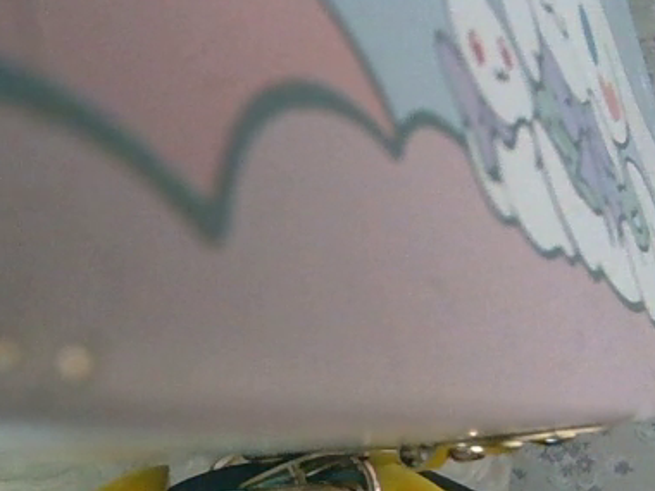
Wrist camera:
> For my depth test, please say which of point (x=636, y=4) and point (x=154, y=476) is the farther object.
point (x=636, y=4)
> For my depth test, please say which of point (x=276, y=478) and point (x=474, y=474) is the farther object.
point (x=474, y=474)
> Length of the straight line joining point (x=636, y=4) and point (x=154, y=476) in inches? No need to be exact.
27 in
